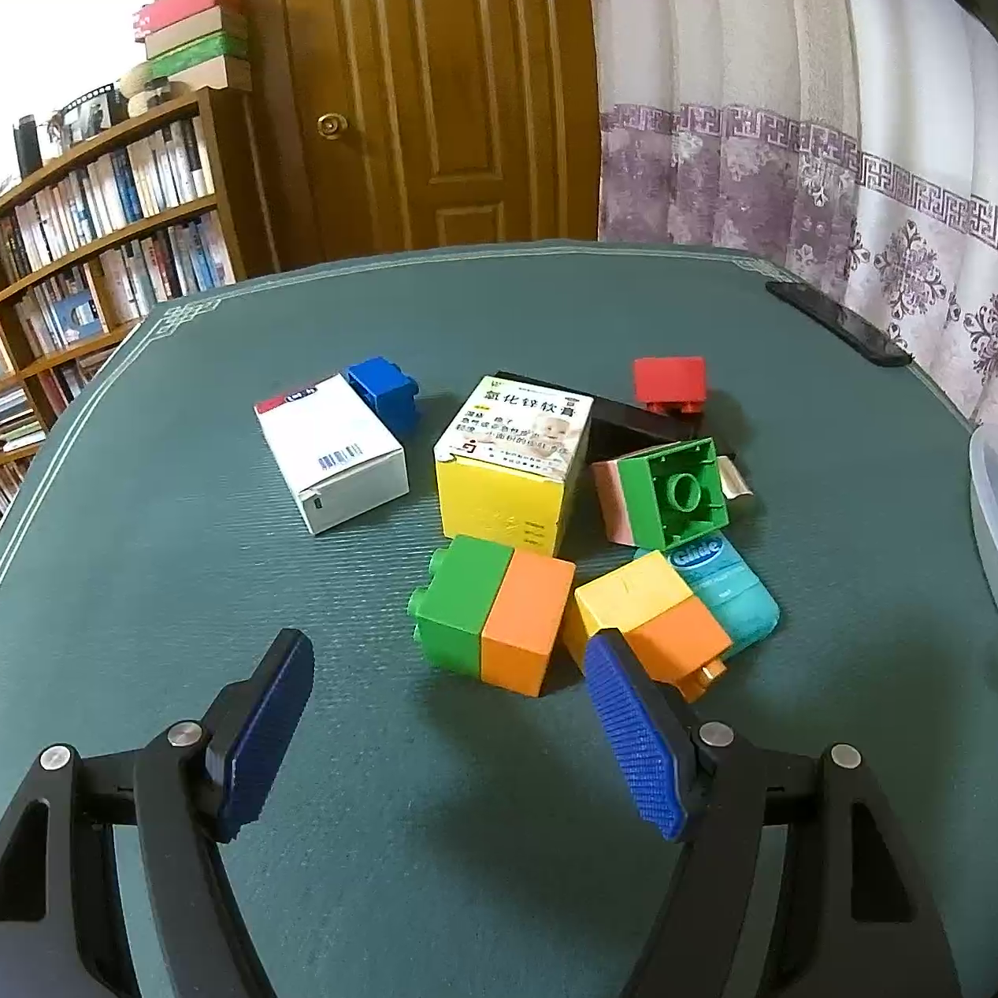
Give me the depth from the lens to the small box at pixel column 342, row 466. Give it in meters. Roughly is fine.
It's roughly 0.18 meters from the lens.

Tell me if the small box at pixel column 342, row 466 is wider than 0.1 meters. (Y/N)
N

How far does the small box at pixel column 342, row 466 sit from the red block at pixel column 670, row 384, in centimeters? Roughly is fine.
Roughly 14 centimeters.

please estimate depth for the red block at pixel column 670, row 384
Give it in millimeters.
Close to 185 millimeters.

